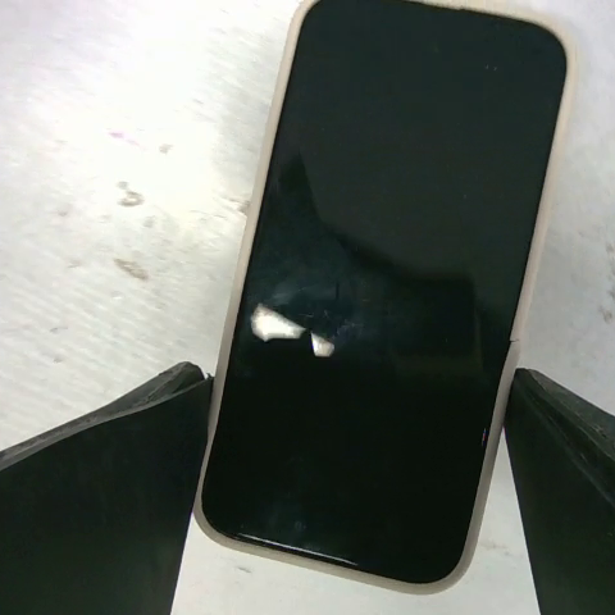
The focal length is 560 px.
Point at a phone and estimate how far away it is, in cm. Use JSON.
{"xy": [391, 249], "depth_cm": 13.5}
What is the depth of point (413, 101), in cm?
13.4
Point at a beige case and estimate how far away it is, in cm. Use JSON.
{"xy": [360, 577], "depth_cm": 13.8}
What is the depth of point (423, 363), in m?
0.136
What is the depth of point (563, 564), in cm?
9.9
